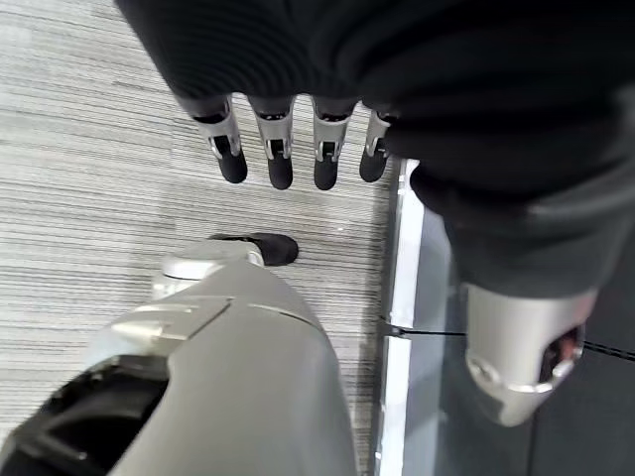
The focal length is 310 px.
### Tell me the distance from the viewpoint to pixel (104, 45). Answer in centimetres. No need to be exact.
58 cm

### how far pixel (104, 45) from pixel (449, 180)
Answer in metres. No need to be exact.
0.77 m

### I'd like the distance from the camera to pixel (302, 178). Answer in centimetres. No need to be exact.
66 cm

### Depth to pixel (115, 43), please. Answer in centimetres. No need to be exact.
58 cm

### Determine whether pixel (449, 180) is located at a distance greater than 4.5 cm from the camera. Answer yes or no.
yes

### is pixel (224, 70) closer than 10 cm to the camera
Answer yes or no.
yes

